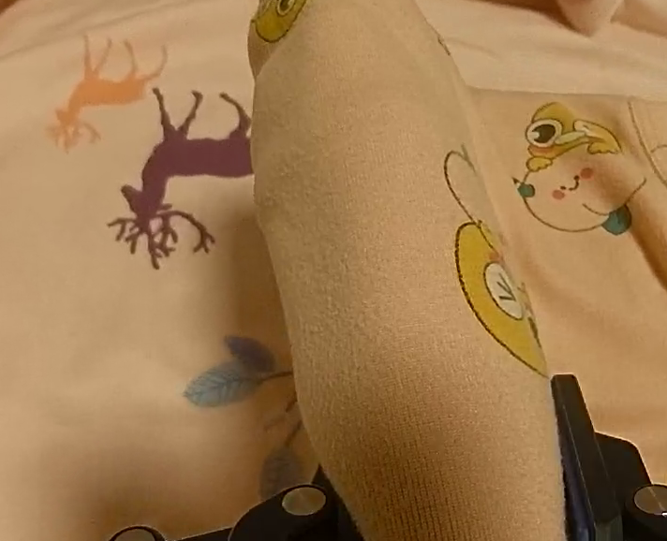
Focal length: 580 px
(1) Can you tell how far point (440, 175) is from the camera? Roughly is fine. Write numbers in words.
Solution: ninety millimetres
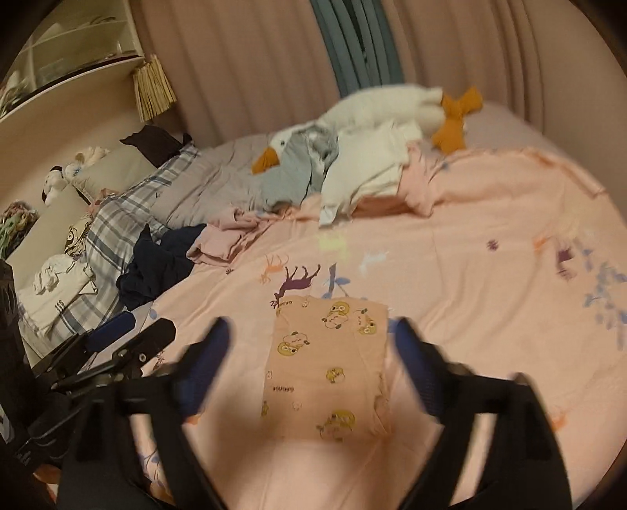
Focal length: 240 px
(2) Can you tell how far point (255, 218) is from the camera? Roughly is fine. Write numbers in words.
Solution: six hundred seventy-five millimetres
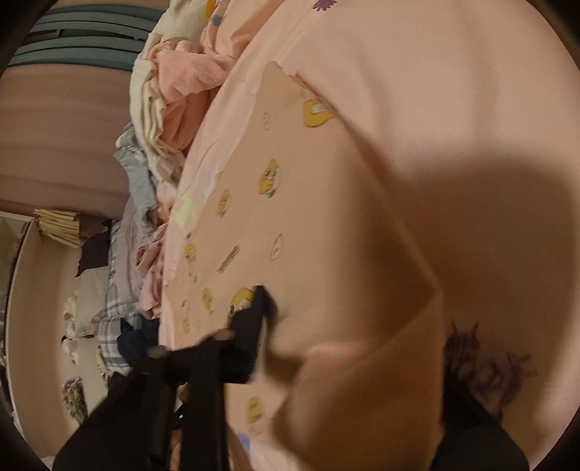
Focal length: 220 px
(3) Can you tell how far point (210, 116) is from the camera? Roughly is fine. Write numbers in words.
Solution: two hundred sixty-five millimetres
